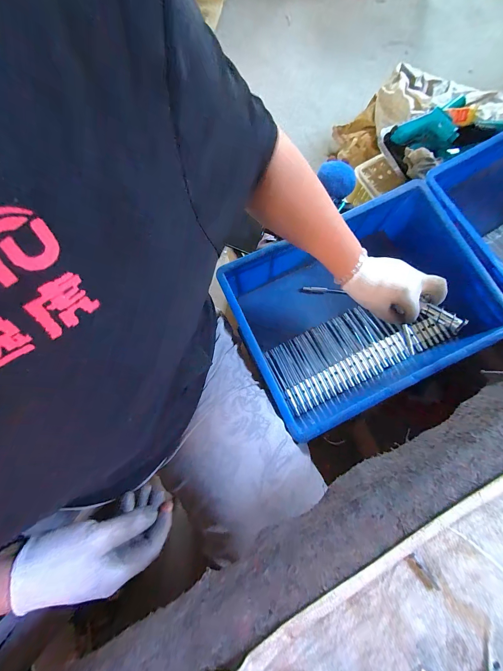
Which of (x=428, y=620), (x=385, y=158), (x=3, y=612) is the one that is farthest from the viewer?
(x=385, y=158)

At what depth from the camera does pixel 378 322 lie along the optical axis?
0.527 metres

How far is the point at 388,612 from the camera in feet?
0.679

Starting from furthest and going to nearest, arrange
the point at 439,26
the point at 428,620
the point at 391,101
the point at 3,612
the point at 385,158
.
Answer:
the point at 439,26, the point at 391,101, the point at 385,158, the point at 3,612, the point at 428,620

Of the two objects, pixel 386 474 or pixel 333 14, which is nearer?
pixel 386 474

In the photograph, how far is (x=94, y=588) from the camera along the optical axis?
26.6 cm

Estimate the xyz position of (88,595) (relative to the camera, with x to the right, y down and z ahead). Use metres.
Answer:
(-0.151, 0.240, 0.265)

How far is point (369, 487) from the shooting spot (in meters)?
0.236

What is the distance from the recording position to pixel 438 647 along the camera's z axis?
0.663 ft

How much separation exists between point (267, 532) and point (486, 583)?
167 millimetres

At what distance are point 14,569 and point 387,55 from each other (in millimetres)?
1658

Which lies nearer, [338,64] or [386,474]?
[386,474]

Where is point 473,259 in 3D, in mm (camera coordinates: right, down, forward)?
(372, -131, 430)

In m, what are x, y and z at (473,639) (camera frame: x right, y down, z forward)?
(0.163, 0.219, 0.203)

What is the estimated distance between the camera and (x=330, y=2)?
1.002 meters

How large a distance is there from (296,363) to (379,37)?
4.545 feet

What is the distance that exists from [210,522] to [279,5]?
68.07 inches

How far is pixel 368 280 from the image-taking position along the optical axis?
0.381 m

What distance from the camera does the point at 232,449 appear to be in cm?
34.3

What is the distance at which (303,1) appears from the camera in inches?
39.42

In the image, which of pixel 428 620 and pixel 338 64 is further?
pixel 338 64

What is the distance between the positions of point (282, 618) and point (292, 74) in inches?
59.11

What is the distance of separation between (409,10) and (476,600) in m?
1.810
